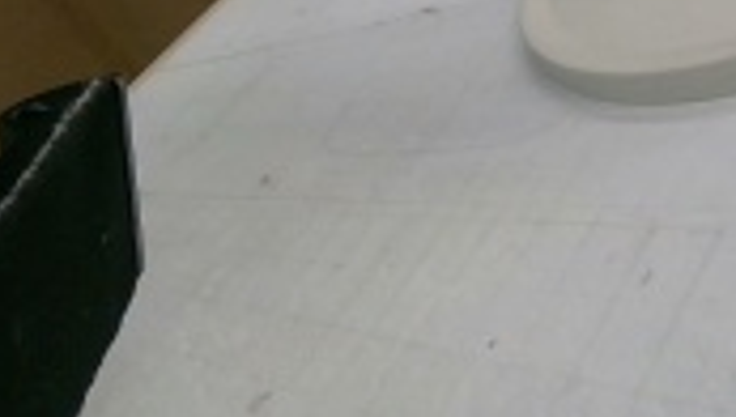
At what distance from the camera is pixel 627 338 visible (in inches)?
8.68

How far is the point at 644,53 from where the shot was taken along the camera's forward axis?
28.2 cm

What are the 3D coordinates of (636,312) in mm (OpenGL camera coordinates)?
(64, -24, -225)

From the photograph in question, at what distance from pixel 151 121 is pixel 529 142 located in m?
0.354

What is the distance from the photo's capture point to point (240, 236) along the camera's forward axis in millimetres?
393

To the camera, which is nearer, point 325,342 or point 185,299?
point 325,342

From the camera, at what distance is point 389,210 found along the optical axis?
1.091ft

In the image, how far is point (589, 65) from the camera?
11.70 inches

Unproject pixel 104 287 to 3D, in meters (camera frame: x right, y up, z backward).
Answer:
(-0.026, -0.008, -0.093)

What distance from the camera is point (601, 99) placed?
0.299 metres

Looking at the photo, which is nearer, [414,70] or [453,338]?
[453,338]

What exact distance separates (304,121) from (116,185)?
1.142 ft

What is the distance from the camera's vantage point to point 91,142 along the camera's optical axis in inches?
3.59

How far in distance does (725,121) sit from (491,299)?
82 mm

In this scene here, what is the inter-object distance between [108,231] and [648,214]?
0.183m

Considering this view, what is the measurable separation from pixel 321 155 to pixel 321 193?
0.033 meters

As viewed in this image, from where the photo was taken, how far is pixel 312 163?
402 mm

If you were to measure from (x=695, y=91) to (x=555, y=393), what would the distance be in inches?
4.05

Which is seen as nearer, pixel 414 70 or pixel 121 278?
pixel 121 278

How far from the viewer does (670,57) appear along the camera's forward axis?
0.272m

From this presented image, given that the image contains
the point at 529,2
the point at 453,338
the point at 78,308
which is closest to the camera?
the point at 78,308

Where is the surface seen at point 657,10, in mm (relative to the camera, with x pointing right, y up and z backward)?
(95, 65, -297)

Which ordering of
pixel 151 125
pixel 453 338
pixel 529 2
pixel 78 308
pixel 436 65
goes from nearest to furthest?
pixel 78 308
pixel 453 338
pixel 529 2
pixel 436 65
pixel 151 125
